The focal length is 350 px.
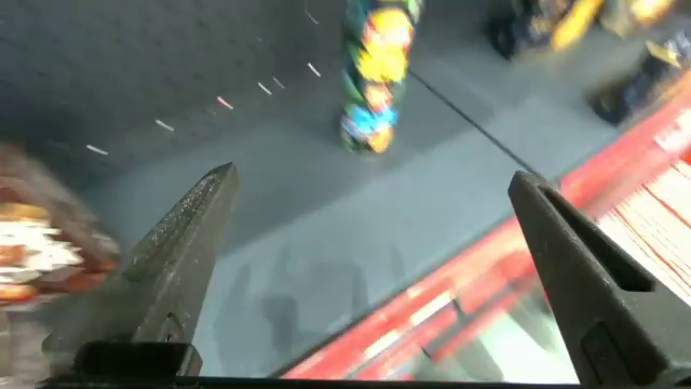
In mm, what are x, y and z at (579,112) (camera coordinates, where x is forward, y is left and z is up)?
(501, -339, 124)

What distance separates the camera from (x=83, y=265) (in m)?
0.319

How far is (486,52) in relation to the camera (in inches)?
22.54

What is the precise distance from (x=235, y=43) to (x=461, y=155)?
0.958ft

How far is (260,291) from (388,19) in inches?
10.44

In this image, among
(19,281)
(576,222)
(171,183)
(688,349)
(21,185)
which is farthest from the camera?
(171,183)

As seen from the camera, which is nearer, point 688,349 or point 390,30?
point 688,349

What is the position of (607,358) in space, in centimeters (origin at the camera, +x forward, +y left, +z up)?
(7.6, -5.8, -3.5)

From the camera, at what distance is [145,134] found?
389 mm

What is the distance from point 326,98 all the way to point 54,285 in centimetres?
36.1

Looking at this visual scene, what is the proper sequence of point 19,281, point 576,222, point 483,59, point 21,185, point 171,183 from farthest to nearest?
point 483,59, point 171,183, point 19,281, point 21,185, point 576,222

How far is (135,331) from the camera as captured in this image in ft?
0.213

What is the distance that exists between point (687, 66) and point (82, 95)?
2.184 ft

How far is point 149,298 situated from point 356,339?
0.269m

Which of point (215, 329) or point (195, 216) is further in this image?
point (215, 329)

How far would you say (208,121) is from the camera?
421mm

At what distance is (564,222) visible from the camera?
9.6 centimetres

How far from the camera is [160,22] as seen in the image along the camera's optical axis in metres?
0.318

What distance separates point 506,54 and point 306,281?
483mm

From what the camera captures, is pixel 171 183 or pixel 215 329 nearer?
pixel 215 329

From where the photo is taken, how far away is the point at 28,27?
0.895ft

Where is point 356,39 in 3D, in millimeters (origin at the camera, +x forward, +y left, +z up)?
(322, -13, 146)

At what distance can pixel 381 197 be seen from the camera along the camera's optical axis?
0.397 metres
